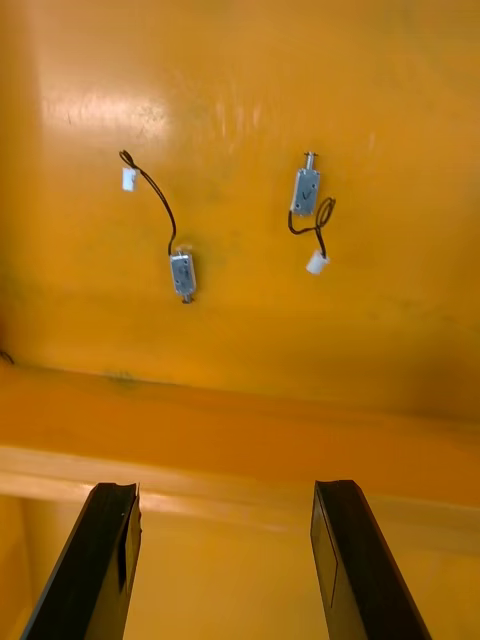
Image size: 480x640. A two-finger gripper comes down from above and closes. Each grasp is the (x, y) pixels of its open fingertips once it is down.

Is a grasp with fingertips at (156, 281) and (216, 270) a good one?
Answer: Yes

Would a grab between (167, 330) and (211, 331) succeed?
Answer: No

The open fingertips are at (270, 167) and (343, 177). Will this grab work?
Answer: Yes

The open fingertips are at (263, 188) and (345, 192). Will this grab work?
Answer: Yes

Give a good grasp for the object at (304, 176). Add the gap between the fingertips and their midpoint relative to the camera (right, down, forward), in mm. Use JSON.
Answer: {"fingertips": [[271, 180], [338, 186]], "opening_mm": 33, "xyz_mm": [37, -63, 194]}

